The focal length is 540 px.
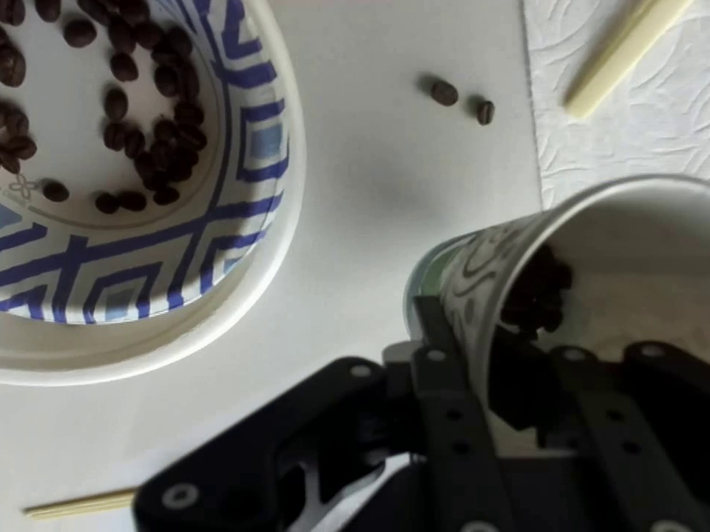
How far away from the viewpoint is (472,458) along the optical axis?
0.086 meters

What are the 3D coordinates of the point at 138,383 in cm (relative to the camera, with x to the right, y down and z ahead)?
(-11.2, 6.1, 27.9)

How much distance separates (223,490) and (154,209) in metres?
0.162

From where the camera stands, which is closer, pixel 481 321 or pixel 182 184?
pixel 481 321

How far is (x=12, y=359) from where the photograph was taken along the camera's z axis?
0.797ft

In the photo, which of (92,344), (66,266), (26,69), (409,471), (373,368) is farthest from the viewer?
(92,344)

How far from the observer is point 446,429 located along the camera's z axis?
94mm

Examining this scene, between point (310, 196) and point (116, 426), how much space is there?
0.574ft

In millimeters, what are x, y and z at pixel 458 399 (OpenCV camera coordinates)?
(19, 25, 103)

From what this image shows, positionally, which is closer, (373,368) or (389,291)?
(373,368)

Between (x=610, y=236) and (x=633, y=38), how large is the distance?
74 millimetres

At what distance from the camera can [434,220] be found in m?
0.241

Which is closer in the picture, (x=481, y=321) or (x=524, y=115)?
(x=481, y=321)

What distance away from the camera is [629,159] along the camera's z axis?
0.231 metres

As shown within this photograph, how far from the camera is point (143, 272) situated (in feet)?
0.699

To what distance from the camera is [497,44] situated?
0.201 m

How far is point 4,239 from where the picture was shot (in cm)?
21.0

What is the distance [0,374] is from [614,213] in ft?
0.863

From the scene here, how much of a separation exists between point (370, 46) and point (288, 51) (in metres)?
0.030

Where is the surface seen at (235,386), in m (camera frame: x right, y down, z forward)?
(-0.063, 0.064, 0.286)

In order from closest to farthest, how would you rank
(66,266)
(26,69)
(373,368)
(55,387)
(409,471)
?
1. (409,471)
2. (373,368)
3. (26,69)
4. (66,266)
5. (55,387)

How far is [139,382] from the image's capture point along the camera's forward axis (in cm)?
27.9

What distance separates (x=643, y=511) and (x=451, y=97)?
165 mm
